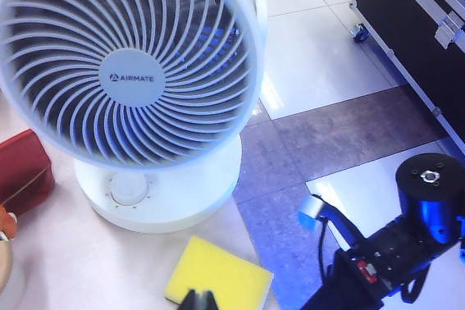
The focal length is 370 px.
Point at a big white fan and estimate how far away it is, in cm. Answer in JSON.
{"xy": [127, 73], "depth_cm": 26.4}
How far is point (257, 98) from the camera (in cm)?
29.6
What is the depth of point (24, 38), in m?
0.25
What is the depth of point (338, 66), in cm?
174.1
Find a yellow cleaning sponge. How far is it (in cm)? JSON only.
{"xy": [220, 284], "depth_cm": 39.5}
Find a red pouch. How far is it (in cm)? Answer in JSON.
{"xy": [8, 172], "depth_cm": 41.1}
